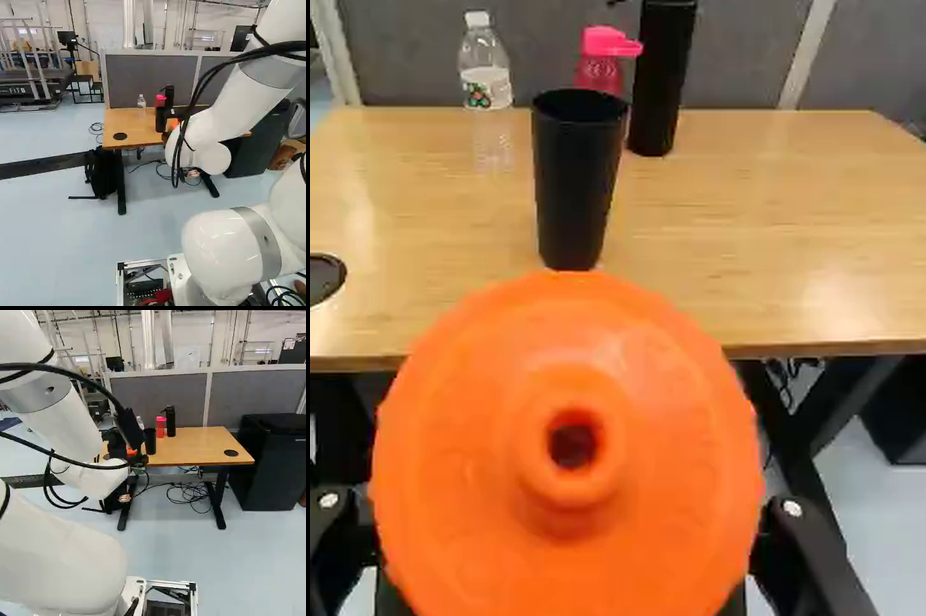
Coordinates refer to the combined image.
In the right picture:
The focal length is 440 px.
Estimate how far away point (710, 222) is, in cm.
56.8
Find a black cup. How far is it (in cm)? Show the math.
Position in the image: (578, 183)
Edge pixels: (536, 179), (615, 179)
Size in the image = 615 - 536 = 79 px
True size ≈ 7.5 cm
Depth = focal length * true size / size in the image = 440 * 7.5 / 79 = 41.8 cm
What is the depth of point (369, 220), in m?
0.55
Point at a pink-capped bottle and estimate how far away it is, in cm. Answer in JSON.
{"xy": [602, 65], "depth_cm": 60.1}
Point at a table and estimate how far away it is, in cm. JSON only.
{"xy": [786, 234], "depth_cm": 55.0}
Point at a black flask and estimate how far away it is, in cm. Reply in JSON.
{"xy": [666, 52], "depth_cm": 60.2}
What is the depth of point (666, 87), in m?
0.63
